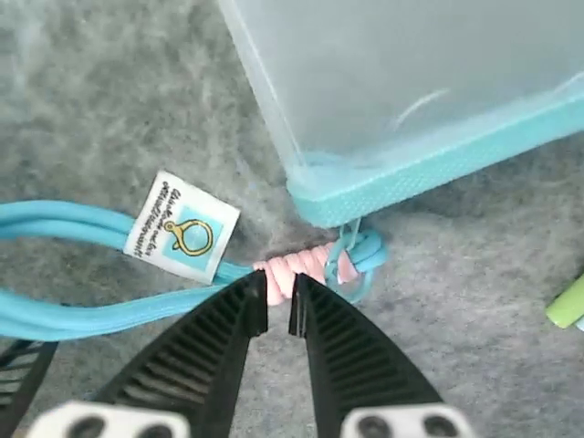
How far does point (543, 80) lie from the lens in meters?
0.132

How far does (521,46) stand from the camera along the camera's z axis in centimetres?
12.8

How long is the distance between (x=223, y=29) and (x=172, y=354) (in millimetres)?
93

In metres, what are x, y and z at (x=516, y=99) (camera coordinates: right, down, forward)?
(0.070, -0.039, 0.134)

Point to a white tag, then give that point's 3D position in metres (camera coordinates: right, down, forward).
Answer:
(182, 225), at (-0.042, 0.002, 0.147)

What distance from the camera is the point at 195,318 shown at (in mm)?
105

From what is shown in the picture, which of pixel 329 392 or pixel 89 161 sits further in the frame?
pixel 89 161

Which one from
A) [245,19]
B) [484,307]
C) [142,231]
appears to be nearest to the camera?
[245,19]

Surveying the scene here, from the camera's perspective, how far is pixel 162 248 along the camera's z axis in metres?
0.148

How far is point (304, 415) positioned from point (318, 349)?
0.112 m

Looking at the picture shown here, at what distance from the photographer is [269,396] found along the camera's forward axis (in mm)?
188

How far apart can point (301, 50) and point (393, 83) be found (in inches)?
1.22

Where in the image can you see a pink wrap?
(297,266)

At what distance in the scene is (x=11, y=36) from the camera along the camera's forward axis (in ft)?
0.408

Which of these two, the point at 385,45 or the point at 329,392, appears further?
the point at 385,45

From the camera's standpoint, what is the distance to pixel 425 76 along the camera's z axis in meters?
0.131

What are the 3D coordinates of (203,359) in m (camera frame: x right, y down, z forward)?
(-0.022, 0.031, 0.093)

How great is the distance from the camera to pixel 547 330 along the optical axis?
0.561 feet
